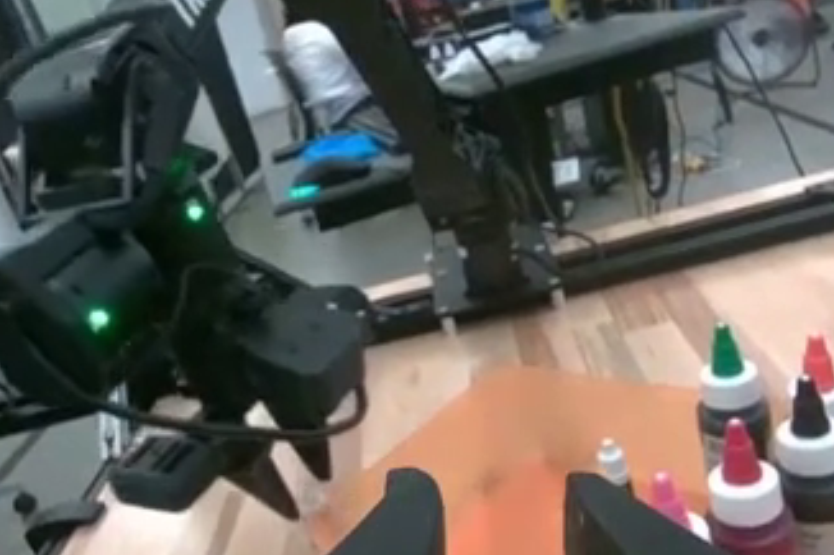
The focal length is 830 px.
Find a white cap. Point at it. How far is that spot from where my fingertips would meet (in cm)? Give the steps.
Where the fingertips would meet: pixel (504, 501), depth ≈ 10.9 cm
White cap: pixel (748, 505), depth ≈ 31.3 cm
Ahead = object depth - fingertip depth = 31.3 - 10.9 = 20.4 cm
Right of the fingertips ≈ 11.2 cm
Down from the fingertips ≈ 3.6 cm
Straight-line distance = sqrt(ahead^2 + right^2 + down^2) = sqrt(20.4^2 + 11.2^2 + 3.6^2) = 23.5 cm
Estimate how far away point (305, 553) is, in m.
0.531
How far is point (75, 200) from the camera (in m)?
0.377
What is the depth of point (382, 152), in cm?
131.7
